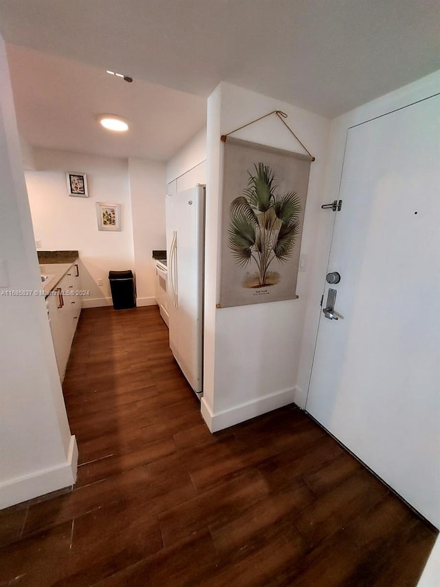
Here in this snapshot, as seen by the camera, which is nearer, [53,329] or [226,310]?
[226,310]

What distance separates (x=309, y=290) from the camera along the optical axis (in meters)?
1.81

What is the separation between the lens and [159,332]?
130 inches

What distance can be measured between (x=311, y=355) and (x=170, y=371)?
145 cm

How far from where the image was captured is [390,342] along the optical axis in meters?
1.33

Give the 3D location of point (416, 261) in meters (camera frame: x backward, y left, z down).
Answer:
(-1.19, -1.04, -0.17)

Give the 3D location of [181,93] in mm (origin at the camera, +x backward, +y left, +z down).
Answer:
(-1796, 306, -1604)

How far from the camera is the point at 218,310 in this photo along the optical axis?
4.91ft

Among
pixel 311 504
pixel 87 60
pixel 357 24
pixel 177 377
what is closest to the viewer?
pixel 357 24

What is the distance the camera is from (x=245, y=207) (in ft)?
4.54

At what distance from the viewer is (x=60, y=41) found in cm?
98

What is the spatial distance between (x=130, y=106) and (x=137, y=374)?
2.56m

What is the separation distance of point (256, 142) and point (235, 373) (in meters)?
1.54

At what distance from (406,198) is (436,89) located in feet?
1.58

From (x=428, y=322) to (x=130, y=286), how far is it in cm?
401

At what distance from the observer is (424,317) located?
1185mm

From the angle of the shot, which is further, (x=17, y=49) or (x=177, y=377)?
(x=177, y=377)

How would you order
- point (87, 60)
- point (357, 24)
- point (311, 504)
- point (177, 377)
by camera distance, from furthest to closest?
point (177, 377) > point (311, 504) > point (87, 60) > point (357, 24)

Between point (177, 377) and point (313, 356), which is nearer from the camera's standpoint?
point (313, 356)

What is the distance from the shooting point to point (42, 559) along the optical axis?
104 cm

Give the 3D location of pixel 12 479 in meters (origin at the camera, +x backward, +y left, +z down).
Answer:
(-1.21, 1.12, 1.01)

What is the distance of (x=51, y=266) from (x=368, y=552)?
3703 millimetres

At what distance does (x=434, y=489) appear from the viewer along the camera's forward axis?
46.9 inches
